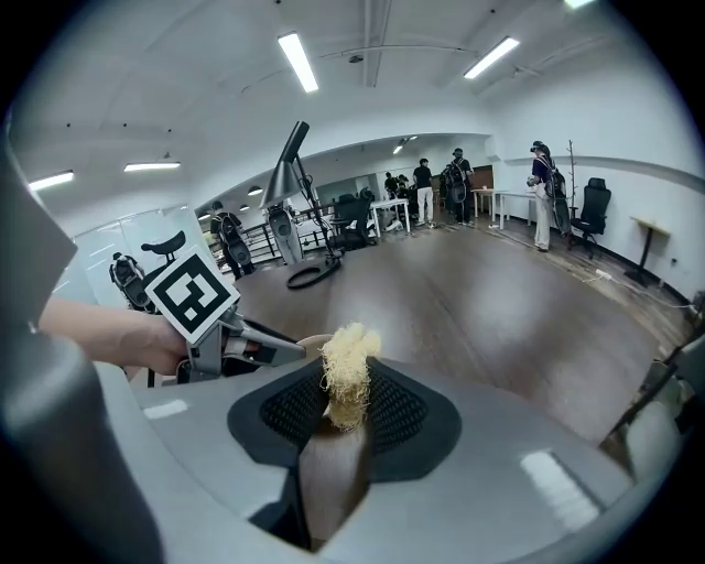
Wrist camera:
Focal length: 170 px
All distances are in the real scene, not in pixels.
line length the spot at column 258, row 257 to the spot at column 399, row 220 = 3.71 m
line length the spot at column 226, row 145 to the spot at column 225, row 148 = 0.06 m
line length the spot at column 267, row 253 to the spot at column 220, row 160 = 2.55 m
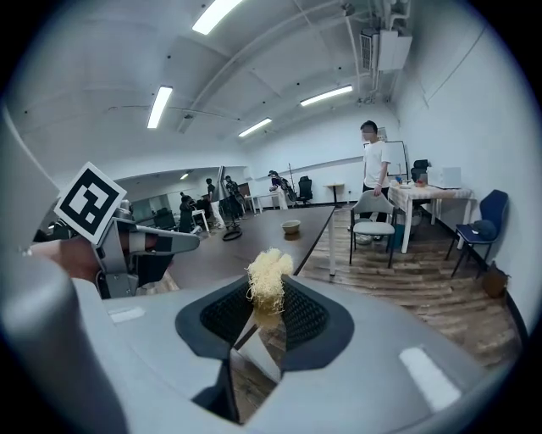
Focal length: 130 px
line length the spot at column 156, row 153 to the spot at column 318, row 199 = 5.24 m
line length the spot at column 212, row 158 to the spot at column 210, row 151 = 0.26 m
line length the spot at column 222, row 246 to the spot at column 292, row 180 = 4.23 m
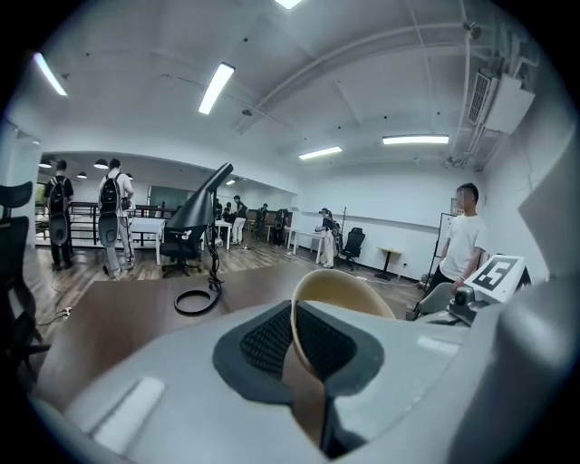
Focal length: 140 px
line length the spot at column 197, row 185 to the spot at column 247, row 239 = 2.58 m
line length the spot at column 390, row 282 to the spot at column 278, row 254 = 3.00 m
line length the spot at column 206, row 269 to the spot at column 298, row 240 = 3.50 m
